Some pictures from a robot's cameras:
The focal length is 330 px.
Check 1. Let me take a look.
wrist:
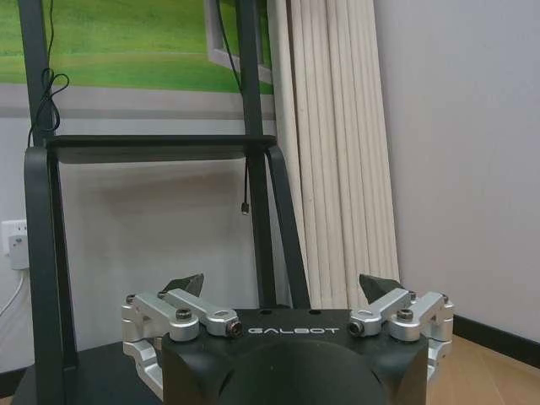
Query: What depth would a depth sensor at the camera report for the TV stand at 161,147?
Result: The camera is 0.711 m from the TV stand at 161,147.
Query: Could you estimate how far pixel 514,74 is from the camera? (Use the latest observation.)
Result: The camera is 0.766 m from pixel 514,74.
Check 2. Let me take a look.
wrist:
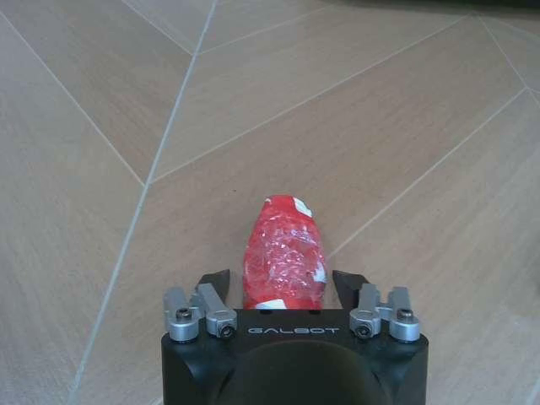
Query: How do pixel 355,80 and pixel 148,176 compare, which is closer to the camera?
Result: pixel 148,176
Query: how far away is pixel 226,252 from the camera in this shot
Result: I'd say 0.226 m.
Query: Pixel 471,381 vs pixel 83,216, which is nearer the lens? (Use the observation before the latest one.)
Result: I'd say pixel 471,381.
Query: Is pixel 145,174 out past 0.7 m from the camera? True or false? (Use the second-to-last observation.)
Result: true
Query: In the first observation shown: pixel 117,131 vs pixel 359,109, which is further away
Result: Probably pixel 359,109.
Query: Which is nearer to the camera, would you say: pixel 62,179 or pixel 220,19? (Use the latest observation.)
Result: Pixel 62,179 is the nearer one.
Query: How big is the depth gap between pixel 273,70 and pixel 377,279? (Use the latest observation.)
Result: 0.103 m, approximately.
